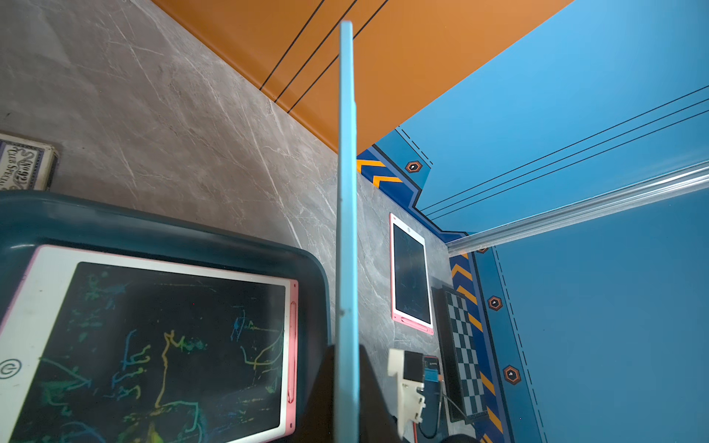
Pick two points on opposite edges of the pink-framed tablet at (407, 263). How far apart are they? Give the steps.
Actual size ≈ 28.1 cm
Edges: (404, 223), (413, 327)
Size in pixels = √((413 - 404)² + (327 - 223)²) = 104 px
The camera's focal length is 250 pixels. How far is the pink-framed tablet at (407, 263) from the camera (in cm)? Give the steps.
Distance = focal length × actual size / size in pixels = 250 × 28.1 / 104 = 67.5 cm
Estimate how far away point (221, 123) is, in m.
0.424
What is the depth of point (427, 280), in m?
0.761
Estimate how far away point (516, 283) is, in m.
0.820
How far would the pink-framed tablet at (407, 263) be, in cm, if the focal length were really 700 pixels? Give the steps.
Distance = focal length × actual size / size in pixels = 700 × 28.1 / 104 = 189.1 cm
